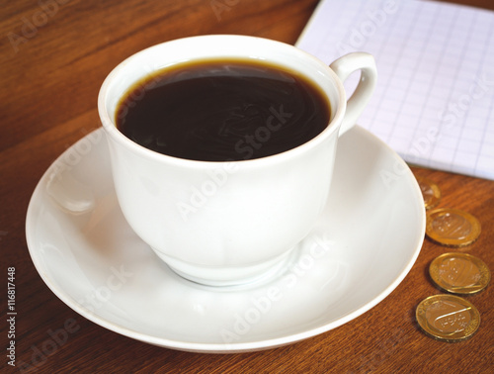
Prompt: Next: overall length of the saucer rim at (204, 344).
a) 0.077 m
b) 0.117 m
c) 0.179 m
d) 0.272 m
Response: b) 0.117 m

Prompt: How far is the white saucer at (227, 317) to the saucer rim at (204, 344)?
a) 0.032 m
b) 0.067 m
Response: a) 0.032 m

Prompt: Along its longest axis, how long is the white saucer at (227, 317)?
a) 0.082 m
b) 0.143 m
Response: b) 0.143 m

